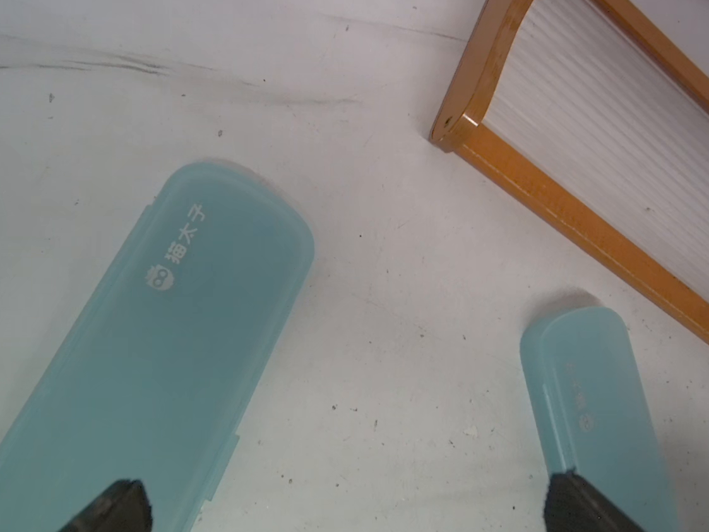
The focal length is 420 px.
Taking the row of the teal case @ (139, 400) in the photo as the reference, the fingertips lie below it.
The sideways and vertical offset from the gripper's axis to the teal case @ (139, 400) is 7.4 cm to the left and 3.3 cm down.
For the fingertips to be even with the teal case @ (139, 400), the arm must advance 6.0 cm.
